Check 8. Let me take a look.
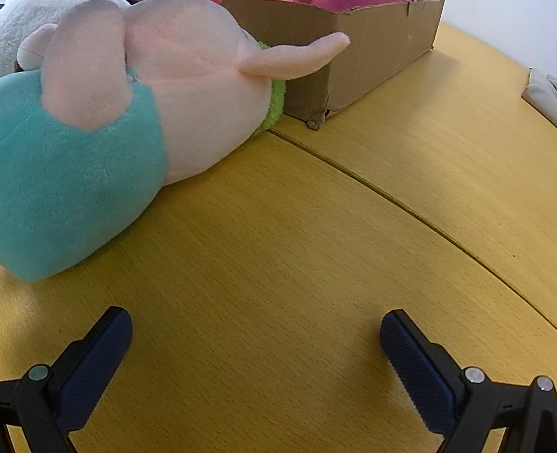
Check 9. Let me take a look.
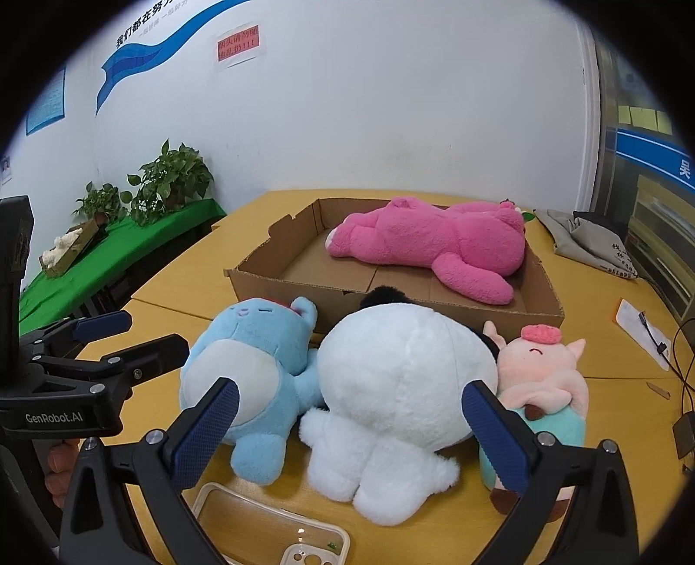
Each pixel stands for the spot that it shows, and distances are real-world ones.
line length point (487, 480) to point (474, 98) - 103.0 centimeters
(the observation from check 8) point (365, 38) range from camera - 16.4 centimeters
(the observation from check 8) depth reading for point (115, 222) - 11.0 centimeters
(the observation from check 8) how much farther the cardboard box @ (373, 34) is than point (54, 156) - 9.6 centimeters
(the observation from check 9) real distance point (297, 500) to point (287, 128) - 115.3 centimeters
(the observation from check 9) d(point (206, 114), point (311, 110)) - 55.8 centimeters
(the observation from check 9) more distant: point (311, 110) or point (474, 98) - Point (311, 110)
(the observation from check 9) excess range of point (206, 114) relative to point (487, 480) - 74.0 centimeters
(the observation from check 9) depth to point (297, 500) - 19.4 centimeters
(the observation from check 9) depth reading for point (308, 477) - 21.4 centimeters
